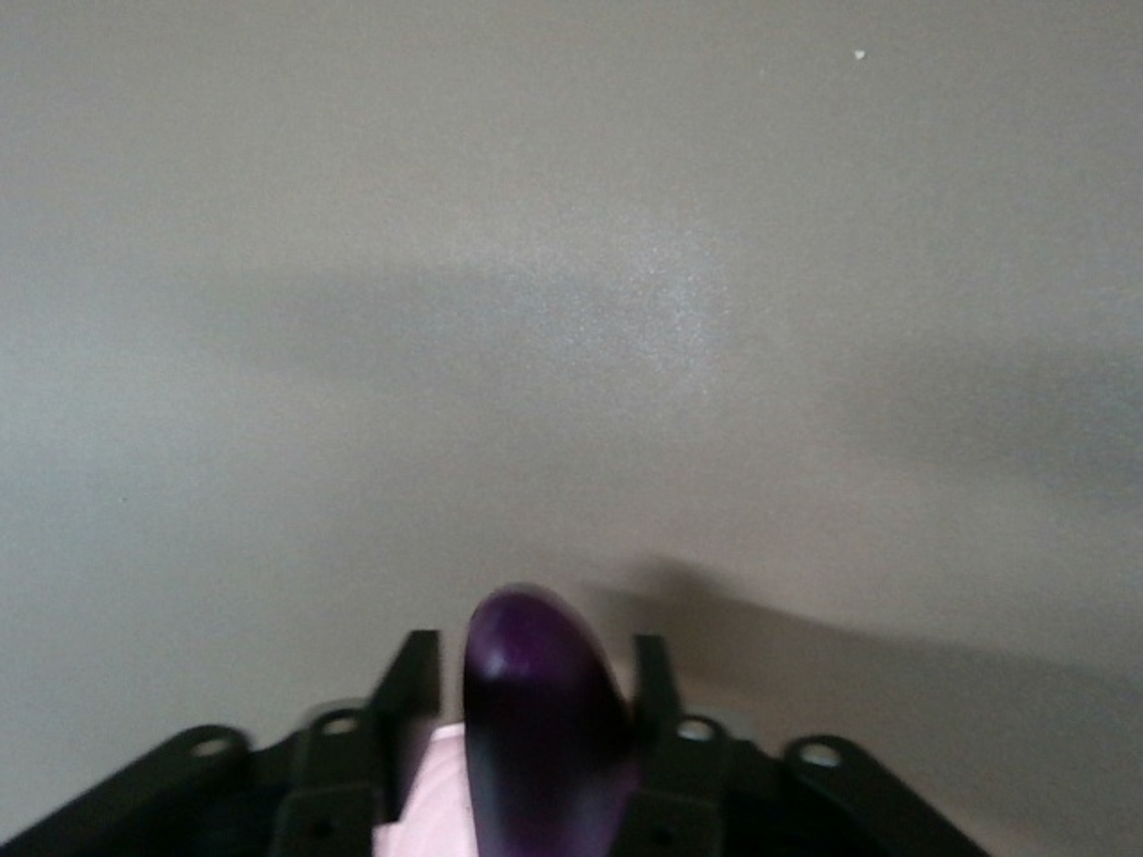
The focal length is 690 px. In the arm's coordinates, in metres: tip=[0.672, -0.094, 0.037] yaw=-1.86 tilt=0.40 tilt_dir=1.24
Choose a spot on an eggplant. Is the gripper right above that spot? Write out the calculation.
Eggplant: at (536, 716)
Where the gripper would land: (533, 697)
Error right in the image ≈ 0.007 m
Error up in the image ≈ 0.003 m
Image right, in the arm's axes = (cos(yaw), sin(yaw)) = (cos(-1.86), sin(-1.86)) = (-0.285, -0.958)
Image up, in the arm's axes = (-sin(yaw), cos(yaw)) = (0.958, -0.285)
Move = error right * image right + error up * image up = 0.007 * (-0.285, -0.958) + 0.003 * (0.958, -0.285) = (0.001, -0.008) m
Goal = tip + move = (0.672, -0.094) + (0.001, -0.008) = (0.673, -0.102) m
Distance to move = sqrt(0.001^2 + (-0.008)^2) = 0.008 m
Lined up (within 0.02 m)? 0.008 < 0.02, so yes
